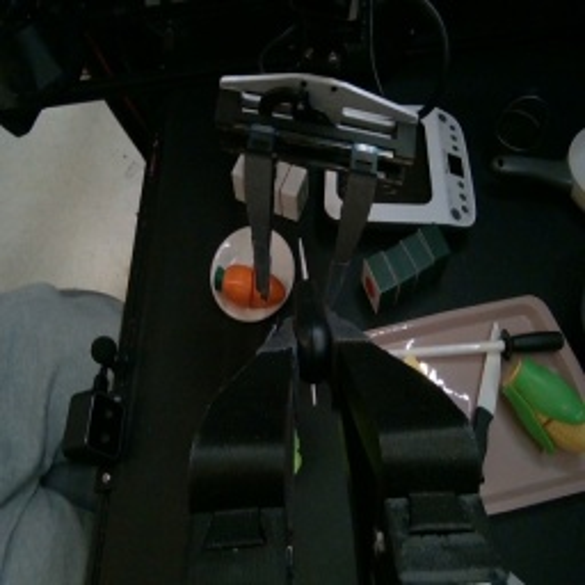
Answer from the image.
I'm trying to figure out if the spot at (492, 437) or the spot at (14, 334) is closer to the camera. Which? the spot at (492, 437)
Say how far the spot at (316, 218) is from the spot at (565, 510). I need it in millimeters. ~325 mm
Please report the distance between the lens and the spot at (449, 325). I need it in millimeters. ~374 mm
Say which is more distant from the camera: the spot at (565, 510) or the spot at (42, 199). the spot at (42, 199)
